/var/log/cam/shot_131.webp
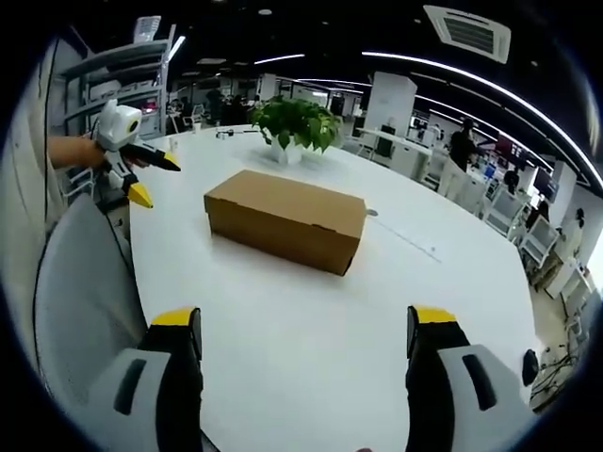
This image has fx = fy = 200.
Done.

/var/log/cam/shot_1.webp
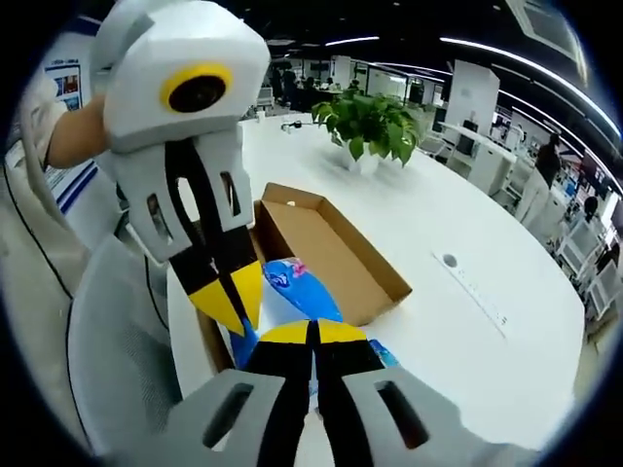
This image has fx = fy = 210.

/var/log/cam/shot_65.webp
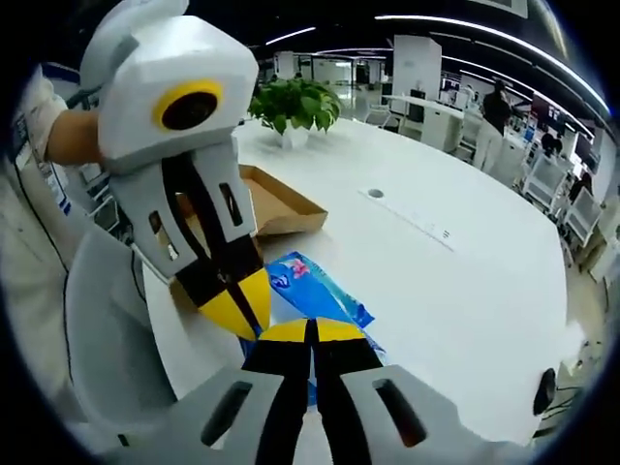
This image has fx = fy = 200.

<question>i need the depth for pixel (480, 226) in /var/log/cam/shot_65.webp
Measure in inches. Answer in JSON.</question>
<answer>{"value_in": 16.0}</answer>
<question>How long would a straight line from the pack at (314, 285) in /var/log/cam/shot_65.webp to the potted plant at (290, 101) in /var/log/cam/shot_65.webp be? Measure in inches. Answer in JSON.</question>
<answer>{"value_in": 26.4}</answer>
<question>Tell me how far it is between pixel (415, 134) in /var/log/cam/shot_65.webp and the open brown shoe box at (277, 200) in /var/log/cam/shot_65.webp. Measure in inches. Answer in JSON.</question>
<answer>{"value_in": 161.3}</answer>
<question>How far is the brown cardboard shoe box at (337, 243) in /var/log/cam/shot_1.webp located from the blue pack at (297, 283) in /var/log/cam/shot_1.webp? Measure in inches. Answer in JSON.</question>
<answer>{"value_in": 10.0}</answer>
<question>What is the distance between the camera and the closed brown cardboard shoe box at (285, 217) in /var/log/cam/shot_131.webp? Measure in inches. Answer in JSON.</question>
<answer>{"value_in": 12.6}</answer>
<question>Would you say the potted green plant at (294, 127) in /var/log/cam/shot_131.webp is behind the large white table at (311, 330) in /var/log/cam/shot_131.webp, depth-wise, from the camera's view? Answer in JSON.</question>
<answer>{"value": true}</answer>
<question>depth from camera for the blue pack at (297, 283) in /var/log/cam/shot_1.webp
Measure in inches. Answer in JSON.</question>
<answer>{"value_in": 6.4}</answer>
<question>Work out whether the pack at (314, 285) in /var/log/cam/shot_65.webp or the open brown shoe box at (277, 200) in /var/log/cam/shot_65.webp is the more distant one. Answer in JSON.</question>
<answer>{"value": "open brown shoe box"}</answer>
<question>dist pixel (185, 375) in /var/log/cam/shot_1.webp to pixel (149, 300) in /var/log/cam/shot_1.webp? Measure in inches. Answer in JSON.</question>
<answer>{"value_in": 6.6}</answer>
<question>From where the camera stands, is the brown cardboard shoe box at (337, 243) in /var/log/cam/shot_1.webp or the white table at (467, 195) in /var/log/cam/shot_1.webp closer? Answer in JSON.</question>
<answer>{"value": "brown cardboard shoe box"}</answer>
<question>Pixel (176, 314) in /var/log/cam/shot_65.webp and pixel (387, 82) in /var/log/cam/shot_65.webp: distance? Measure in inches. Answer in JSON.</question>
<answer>{"value_in": 244.3}</answer>
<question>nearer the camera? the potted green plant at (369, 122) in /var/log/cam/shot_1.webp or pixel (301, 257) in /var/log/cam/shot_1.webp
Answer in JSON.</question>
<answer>{"value": "pixel (301, 257) in /var/log/cam/shot_1.webp"}</answer>
